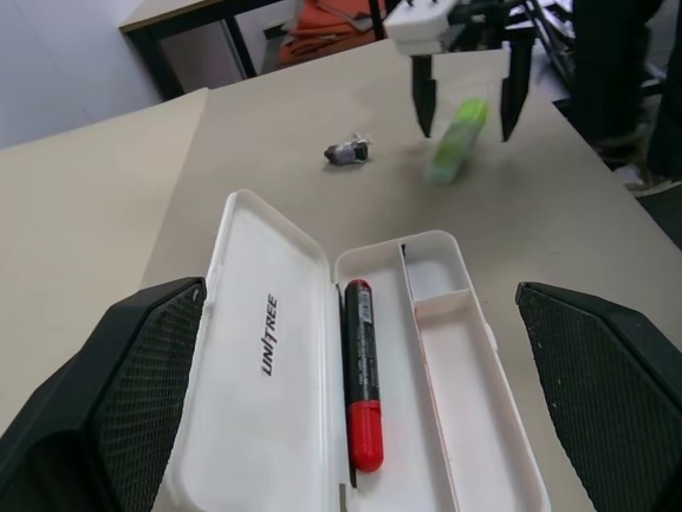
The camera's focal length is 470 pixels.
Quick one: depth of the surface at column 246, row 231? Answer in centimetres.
27.4 centimetres
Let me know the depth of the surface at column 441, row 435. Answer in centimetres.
23.1 centimetres
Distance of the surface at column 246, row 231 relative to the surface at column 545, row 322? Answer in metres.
0.207 metres
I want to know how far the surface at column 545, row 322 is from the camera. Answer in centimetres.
9.3 centimetres
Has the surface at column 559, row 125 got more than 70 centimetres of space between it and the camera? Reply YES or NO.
NO
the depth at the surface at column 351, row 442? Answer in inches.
9.1 inches
